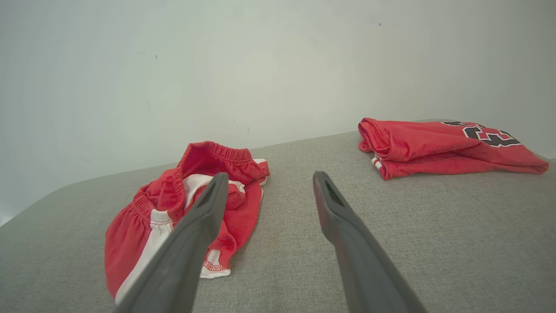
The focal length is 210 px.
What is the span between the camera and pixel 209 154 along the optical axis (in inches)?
10.25

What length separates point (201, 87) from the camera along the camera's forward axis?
588 mm

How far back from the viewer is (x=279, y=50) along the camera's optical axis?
53.9 centimetres

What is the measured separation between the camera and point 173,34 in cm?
53.1

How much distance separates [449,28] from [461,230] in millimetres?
560

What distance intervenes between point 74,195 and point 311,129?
0.61 metres

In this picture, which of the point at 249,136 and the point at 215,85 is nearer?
the point at 215,85

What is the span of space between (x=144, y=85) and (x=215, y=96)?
0.664ft

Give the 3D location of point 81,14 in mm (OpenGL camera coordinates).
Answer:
(-510, 406, -516)

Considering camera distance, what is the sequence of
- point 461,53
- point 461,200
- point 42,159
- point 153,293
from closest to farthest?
point 153,293 → point 461,200 → point 461,53 → point 42,159

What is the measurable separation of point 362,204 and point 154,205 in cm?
23.6

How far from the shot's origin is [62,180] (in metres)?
0.76

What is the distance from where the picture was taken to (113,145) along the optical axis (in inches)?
26.82

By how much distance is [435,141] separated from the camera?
26.8 cm

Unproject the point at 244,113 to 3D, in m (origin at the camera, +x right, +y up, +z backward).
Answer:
(-0.097, 0.169, -0.617)

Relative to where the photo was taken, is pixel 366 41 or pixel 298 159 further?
pixel 366 41

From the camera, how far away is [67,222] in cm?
35.1
